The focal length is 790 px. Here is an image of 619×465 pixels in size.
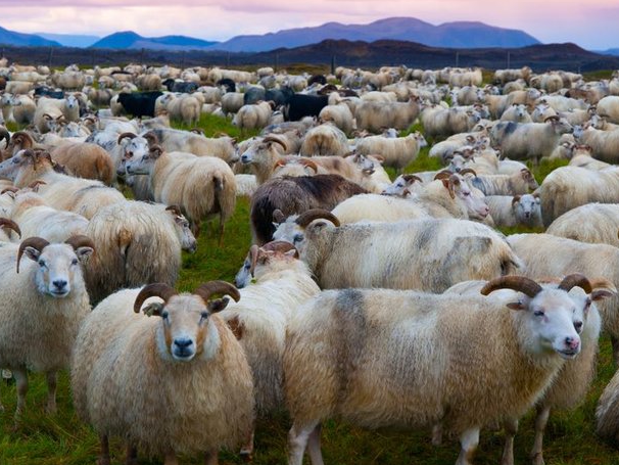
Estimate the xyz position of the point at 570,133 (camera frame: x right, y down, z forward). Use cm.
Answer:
(680, -259, 2023)

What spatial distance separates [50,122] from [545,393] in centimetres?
1779

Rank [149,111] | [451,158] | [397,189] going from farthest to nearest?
[149,111], [451,158], [397,189]

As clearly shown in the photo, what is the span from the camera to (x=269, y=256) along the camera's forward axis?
22.5 ft

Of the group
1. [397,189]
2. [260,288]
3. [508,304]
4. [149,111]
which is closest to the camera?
[508,304]

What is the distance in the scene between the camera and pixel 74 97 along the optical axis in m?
25.4

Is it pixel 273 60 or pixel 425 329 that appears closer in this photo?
pixel 425 329

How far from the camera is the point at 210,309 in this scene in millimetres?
4694

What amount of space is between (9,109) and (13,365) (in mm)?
21414

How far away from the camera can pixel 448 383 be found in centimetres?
490

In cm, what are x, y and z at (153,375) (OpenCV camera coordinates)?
(-93, 85, 473)

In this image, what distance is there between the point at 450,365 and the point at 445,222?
277cm

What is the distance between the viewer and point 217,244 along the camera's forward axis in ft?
37.9

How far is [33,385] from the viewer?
7137 millimetres

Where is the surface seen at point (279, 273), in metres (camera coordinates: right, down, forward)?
(-0.25, 0.34, 6.58)

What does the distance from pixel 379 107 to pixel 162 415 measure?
20.1m

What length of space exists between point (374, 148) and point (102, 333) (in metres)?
12.9

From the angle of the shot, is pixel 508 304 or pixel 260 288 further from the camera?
pixel 260 288

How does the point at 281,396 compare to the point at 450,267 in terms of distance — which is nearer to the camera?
the point at 281,396

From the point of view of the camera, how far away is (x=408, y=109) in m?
24.0

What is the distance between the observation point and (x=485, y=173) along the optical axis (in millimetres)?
15452

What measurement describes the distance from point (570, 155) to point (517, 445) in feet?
45.3

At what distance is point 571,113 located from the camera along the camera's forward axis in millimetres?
23684
